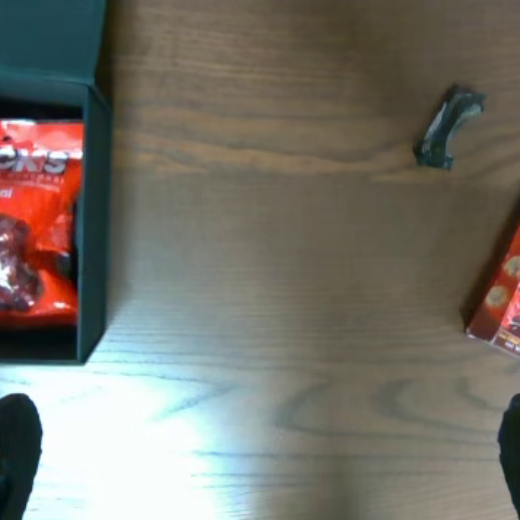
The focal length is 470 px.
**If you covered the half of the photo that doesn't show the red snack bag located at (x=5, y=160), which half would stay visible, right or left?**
left

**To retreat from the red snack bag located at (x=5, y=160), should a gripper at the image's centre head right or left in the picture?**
right

